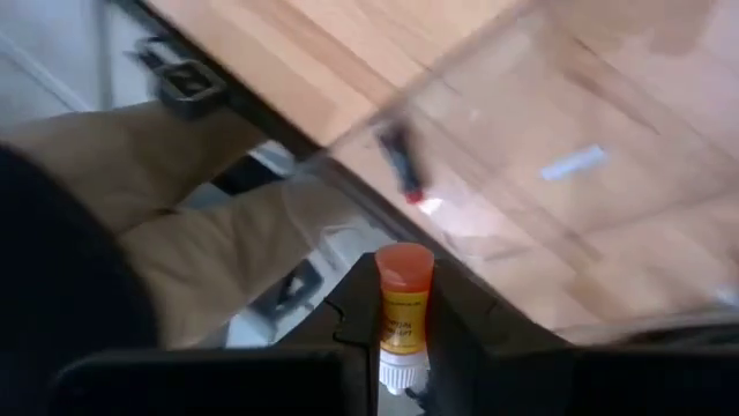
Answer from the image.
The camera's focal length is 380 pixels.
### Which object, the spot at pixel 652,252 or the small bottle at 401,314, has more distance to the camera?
The spot at pixel 652,252.

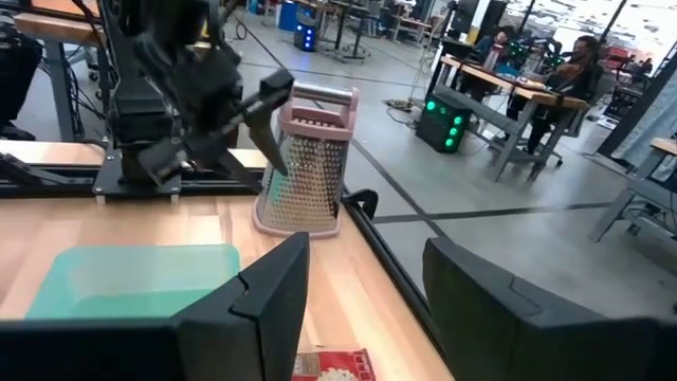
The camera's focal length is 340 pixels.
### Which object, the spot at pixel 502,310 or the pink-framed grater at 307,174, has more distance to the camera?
The pink-framed grater at 307,174.

